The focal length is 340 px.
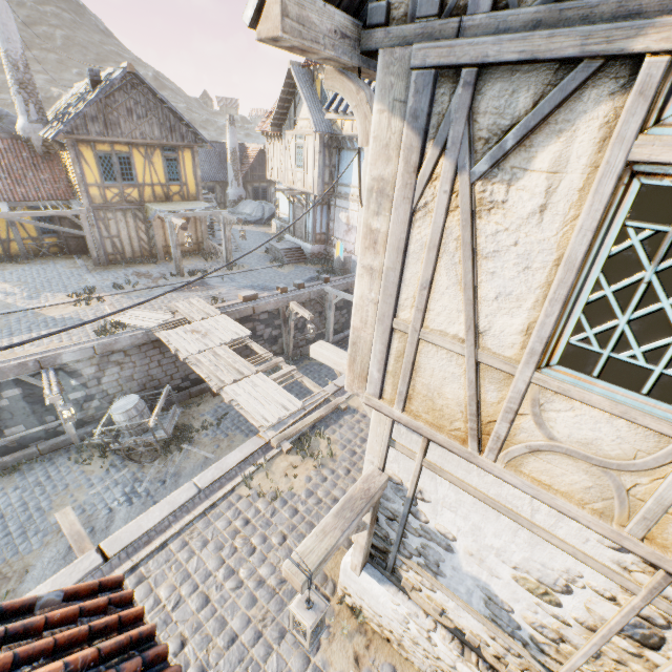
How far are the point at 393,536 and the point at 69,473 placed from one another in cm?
1133

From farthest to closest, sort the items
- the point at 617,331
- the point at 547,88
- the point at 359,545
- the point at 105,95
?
1. the point at 105,95
2. the point at 359,545
3. the point at 617,331
4. the point at 547,88

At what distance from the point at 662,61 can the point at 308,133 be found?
19472 millimetres

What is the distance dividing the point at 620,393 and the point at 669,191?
1.20 m

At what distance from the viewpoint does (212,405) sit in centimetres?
1393

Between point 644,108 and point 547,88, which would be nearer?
point 644,108

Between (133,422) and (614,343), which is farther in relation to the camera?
(133,422)

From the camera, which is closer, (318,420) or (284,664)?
(284,664)

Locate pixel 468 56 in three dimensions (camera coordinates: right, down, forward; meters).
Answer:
(0.80, -1.68, 2.01)

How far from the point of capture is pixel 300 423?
855cm

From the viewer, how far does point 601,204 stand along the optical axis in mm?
1879

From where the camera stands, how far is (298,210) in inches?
832

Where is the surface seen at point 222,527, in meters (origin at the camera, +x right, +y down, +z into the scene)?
(-2.15, 3.61, 6.34)

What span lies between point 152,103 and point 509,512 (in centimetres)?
2127

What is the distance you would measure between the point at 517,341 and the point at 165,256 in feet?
69.8

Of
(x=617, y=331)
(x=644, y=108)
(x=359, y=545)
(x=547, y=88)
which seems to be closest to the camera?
(x=644, y=108)

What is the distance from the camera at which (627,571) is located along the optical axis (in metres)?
2.72

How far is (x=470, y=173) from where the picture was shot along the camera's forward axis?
7.35ft

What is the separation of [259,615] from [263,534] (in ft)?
4.10

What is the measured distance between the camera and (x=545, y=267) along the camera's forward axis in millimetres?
2184

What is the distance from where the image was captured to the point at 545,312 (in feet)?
7.34

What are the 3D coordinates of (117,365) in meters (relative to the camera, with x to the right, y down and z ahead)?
(-7.92, 1.08, 12.16)

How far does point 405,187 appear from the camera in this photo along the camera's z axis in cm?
254
